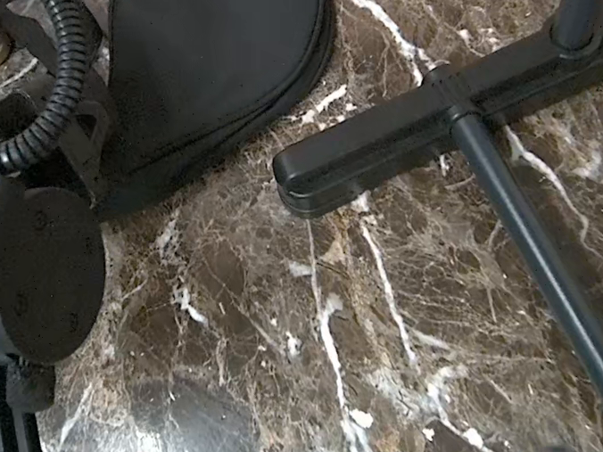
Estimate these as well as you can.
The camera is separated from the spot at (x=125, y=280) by 15.4 in.
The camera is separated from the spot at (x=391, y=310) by 14.1 in.
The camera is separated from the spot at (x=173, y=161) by 15.5 in.
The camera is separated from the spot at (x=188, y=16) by 16.8 in.
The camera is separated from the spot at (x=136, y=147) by 15.8 in.
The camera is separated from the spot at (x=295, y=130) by 15.9 in.
